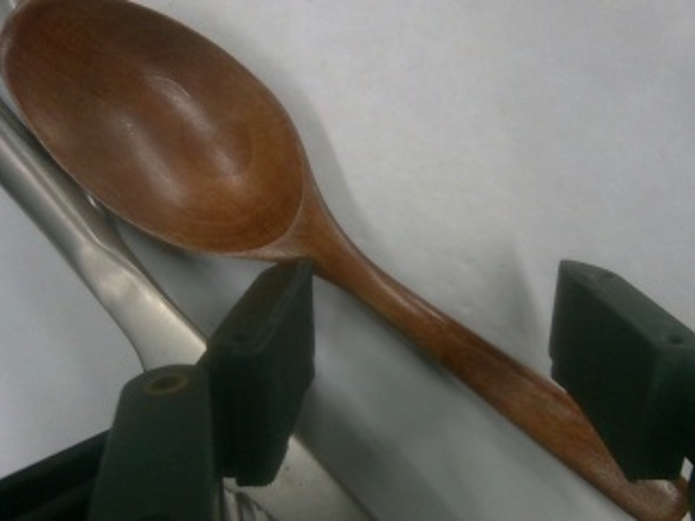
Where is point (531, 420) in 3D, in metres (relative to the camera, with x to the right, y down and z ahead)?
(0.045, 0.039, 0.111)

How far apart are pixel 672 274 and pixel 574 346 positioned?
55 mm

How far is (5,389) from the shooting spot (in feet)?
0.40

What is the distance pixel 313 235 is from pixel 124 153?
0.123 feet

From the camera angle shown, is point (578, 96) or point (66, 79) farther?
point (578, 96)

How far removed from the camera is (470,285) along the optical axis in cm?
11.7

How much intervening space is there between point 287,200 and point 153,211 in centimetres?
2.5

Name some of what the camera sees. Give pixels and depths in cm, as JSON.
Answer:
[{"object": "metal handle", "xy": [61, 205], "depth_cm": 11.0}, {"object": "brown wooden spoon", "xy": [159, 140], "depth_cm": 9.1}]

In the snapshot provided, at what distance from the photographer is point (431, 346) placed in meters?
0.11

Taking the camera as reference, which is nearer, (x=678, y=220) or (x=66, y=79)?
(x=66, y=79)

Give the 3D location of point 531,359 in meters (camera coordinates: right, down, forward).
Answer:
(0.047, 0.026, 0.118)

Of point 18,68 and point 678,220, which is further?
point 678,220

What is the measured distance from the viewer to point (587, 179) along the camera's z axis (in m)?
0.12

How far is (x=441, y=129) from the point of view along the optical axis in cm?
11.5

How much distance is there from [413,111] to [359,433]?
8.2cm

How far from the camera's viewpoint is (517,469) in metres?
0.12

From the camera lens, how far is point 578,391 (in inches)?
3.24

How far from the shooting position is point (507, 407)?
0.11 m
